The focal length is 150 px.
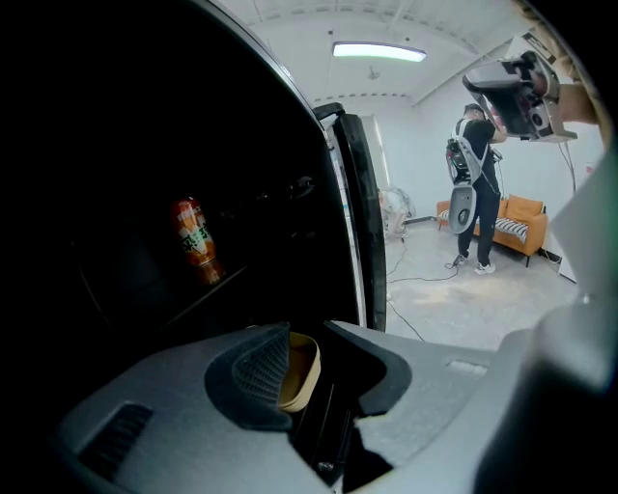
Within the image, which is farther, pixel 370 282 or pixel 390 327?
pixel 390 327

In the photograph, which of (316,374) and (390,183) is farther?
(390,183)

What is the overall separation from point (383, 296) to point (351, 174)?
0.241m

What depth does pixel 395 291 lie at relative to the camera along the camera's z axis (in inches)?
47.96

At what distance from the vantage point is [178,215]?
0.170 meters

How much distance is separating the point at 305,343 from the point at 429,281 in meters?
1.527

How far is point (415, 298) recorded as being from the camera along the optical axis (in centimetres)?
104.1

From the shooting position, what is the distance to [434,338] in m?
0.667

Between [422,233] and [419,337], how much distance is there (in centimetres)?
229.7

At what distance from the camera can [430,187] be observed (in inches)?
104.21

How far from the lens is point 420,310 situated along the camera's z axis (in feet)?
2.995

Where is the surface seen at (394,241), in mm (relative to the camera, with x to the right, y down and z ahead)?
(1508, -158, 2323)

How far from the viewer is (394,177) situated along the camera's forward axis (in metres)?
2.862

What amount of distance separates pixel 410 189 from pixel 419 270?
247.0 cm

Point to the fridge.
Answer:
(116,145)

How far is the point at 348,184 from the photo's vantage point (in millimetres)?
224

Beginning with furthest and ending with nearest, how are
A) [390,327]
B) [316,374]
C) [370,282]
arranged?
1. [390,327]
2. [370,282]
3. [316,374]

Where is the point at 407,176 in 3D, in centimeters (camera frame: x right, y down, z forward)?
(229.1, -170.9, 275.0)
